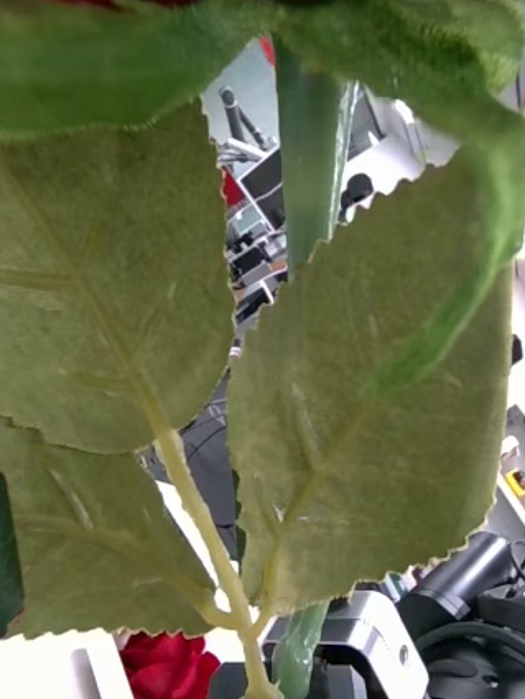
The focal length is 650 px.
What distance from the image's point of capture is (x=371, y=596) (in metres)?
0.202

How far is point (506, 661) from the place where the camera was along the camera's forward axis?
264mm

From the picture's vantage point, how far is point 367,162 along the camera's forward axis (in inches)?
209.83

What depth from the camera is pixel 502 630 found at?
27.6 cm

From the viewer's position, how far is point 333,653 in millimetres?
186

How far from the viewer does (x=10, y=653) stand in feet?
1.608

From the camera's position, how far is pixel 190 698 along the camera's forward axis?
57.7cm

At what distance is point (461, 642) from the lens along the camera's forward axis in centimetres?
28.4
